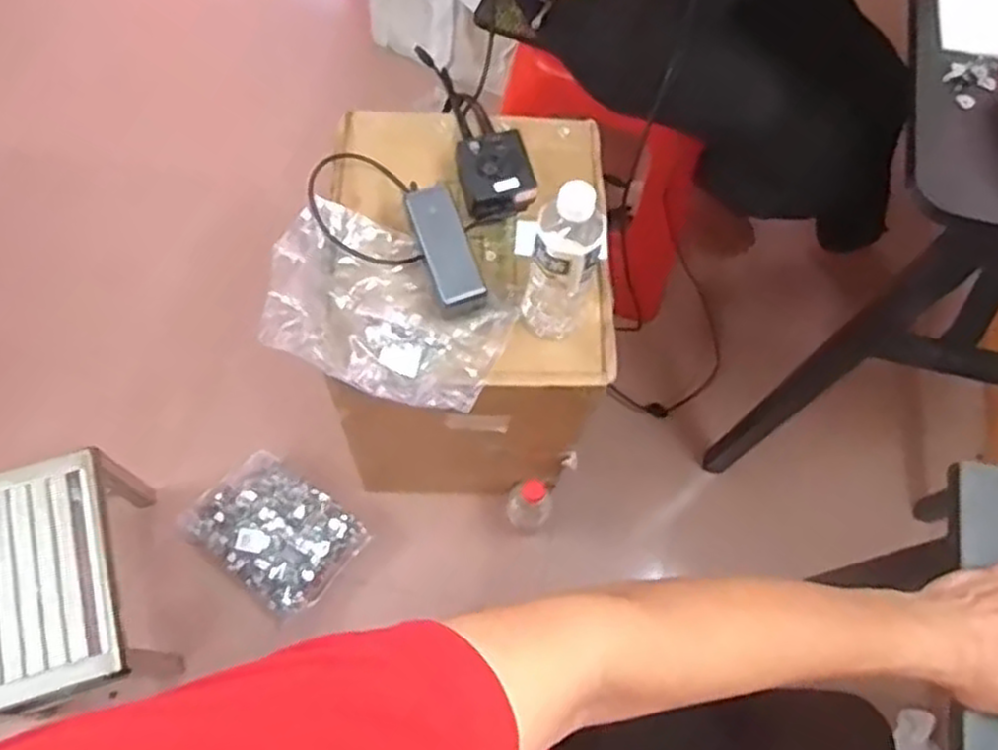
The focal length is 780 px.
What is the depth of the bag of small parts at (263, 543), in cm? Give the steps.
Opposite edges: (206, 491), (322, 593)
Physical size ≈ 22.4 cm
Apparent size = √((322 − 206)² + (593 − 491)²) = 154 px
Distance from the camera = focal length × physical size ÷ apparent size = 780 × 22.4 ÷ 154 = 113.5 cm
